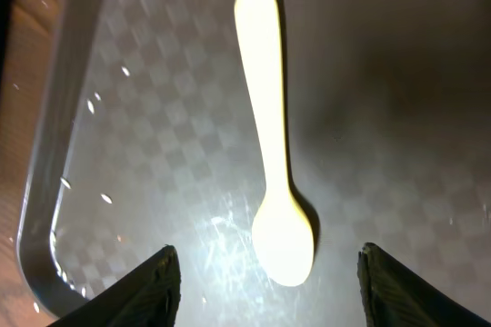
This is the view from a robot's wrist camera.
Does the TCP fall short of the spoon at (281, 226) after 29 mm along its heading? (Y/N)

Y

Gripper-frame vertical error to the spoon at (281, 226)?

31 mm down

